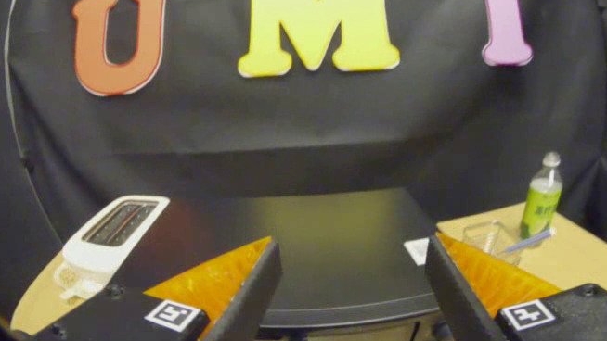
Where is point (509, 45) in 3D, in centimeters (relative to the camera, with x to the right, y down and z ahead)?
(47.9, -32.9, 53.8)

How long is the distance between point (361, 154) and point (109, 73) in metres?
0.61

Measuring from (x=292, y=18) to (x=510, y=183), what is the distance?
0.71 metres

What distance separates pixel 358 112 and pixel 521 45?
45.9cm

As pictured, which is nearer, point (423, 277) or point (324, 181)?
point (423, 277)

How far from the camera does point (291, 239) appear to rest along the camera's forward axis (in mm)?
300

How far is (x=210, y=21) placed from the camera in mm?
549

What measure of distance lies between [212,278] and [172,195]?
59.2 centimetres

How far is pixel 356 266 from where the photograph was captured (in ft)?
0.81

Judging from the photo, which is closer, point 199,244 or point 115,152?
point 199,244

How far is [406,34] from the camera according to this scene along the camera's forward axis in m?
0.56

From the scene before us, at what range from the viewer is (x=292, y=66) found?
58.3cm

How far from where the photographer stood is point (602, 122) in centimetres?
61.2

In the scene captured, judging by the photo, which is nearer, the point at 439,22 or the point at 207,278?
the point at 207,278

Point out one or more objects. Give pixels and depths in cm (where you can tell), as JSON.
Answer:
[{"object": "black toaster oven", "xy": [336, 266], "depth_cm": 25.1}, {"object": "table", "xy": [591, 266], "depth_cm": 33.4}, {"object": "clear container", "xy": [492, 238]}, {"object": "green bottle", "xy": [541, 196], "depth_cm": 39.0}, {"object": "white slot toaster", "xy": [111, 235], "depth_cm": 35.4}]

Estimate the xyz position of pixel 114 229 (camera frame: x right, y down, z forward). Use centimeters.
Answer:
(-27.6, 10.7, 37.2)

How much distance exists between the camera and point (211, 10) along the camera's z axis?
543mm

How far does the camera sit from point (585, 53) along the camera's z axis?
1.799 ft
